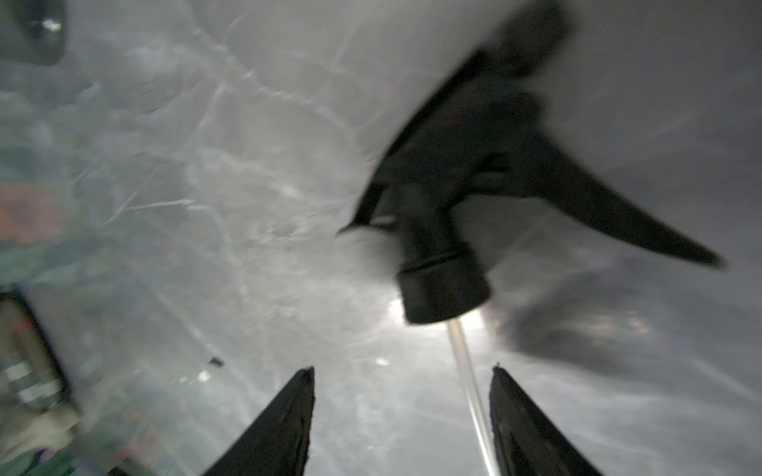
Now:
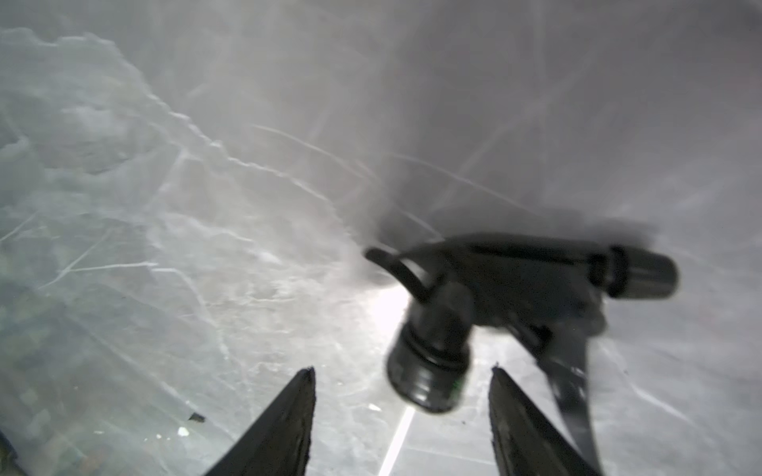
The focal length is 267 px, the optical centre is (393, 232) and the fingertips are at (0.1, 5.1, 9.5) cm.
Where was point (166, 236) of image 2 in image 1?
[201, 173]
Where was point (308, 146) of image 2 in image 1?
[332, 70]
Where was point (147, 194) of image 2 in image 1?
[189, 130]
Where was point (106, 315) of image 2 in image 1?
[148, 254]
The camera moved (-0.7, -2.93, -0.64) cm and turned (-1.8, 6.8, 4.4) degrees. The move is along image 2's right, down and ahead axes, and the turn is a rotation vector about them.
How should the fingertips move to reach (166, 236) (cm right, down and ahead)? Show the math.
Match in image 1: (201, 173)
Lens distortion: small, but non-square pixels can throw off triangulation
Depth by eye ~ 14.6 cm
Right of the camera = (x - centre x) * depth / focal length = (166 - 393) * 14.6 / 267 = -12.4 cm
Down from the camera = (y - centre y) * depth / focal length = (236 - 232) * 14.6 / 267 = 0.2 cm
Offset = (right, down, depth) - fingertips = (-12.4, 0.2, 14.6) - (0.1, 5.1, 9.5) = (-12.5, -4.9, 5.1) cm
Is that point where the fingertips would close? no
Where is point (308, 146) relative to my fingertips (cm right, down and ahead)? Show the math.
Match in image 1: (332, 70)
Lens distortion: small
With the camera's turn undone = (332, 70) rotated by (1.8, -6.8, -4.4) degrees = (282, 58)
Shift in y = 58 - 146 = -88 px
Pixels from centre = 58 - 232 = -174 px
Depth = (focal length * move down - pixels from centre * move ahead) / shift = (267 * (-2.93) - (-174) * (-0.64)) / (-88) = (-782.31 - 111.36) / (-88) = -893.67 / (-88) = 10.2 cm
Right of the camera ~ -3.2 cm
Down from the camera ~ -3.0 cm
Offset = (right, down, depth) - fingertips = (-3.2, -3.0, 10.2) - (0.1, 5.1, 9.5) = (-3.3, -8.1, 0.7) cm
Is that point where the fingertips would close? no
